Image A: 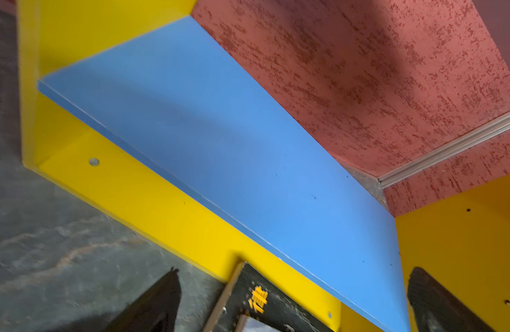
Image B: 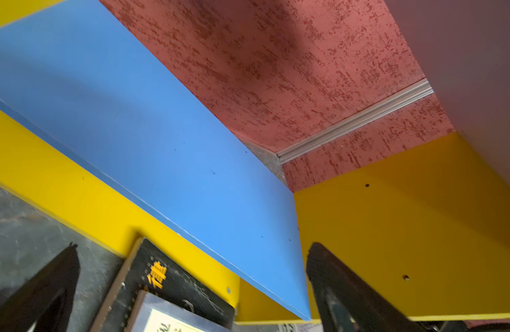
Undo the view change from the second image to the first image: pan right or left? right
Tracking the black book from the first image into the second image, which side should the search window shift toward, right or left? left
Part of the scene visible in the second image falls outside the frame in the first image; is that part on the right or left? right
